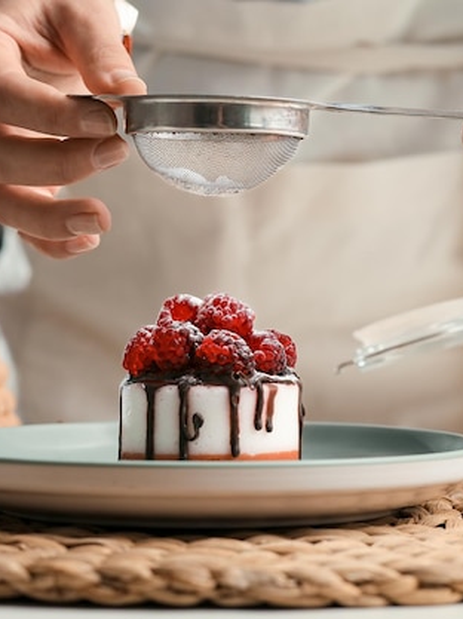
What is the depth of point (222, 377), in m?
0.76
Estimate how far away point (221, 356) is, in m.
0.75
